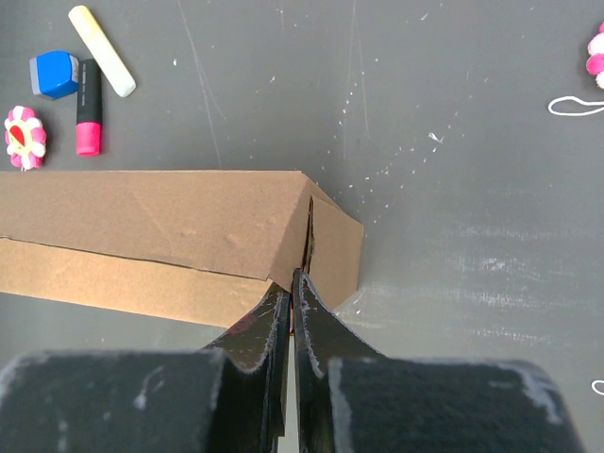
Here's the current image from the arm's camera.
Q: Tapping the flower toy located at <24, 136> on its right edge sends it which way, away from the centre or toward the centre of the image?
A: away from the centre
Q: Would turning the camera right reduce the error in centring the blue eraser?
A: no
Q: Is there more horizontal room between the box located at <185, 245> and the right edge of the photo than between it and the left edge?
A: yes
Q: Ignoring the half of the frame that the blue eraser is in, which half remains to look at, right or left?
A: right
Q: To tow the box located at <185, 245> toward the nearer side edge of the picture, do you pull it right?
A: no
